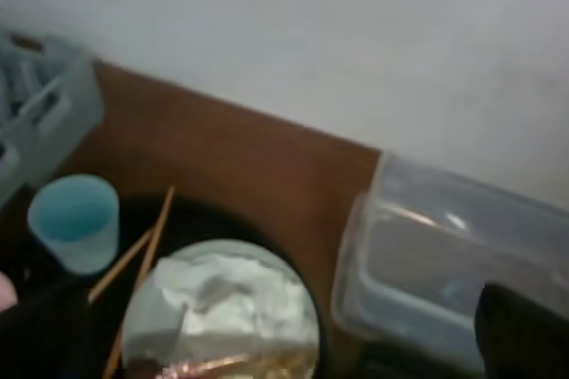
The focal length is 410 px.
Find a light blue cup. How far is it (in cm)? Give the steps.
Location: (74, 204)
Opposite edges: (29, 224), (117, 224)
Size in pixels = 117 - 29 = 88 px
Real size ~ 7.9 cm
Depth = focal length * real size / size in pixels = 410 * 7.9 / 88 = 36.8 cm
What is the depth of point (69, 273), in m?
0.42
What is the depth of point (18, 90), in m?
0.57
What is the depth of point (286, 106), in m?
0.63
